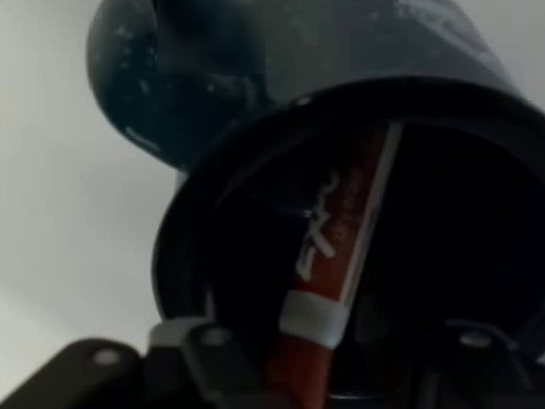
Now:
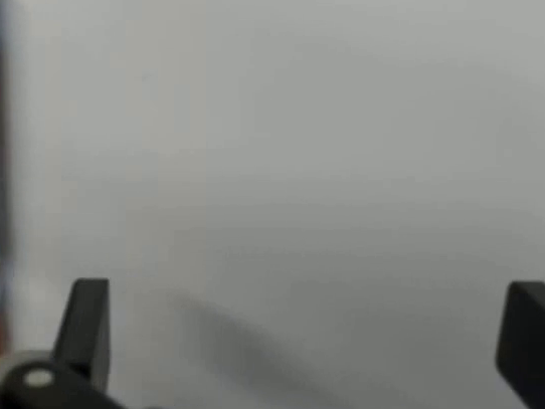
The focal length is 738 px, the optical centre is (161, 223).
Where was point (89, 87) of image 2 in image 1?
out of view
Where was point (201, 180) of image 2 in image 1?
out of view
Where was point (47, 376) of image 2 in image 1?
on the gripper
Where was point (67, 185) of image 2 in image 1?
out of view
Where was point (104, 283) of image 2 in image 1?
on the gripper
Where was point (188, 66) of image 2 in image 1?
out of view
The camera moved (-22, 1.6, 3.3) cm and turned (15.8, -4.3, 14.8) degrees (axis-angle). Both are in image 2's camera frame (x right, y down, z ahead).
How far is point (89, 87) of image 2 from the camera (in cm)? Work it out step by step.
Same point in image 1: out of view, so can't triangulate
Depth by eye ≈ 20.1 cm
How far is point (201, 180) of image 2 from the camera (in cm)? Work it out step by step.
Same point in image 1: out of view, so can't triangulate
Depth by eye ≈ 21.1 cm
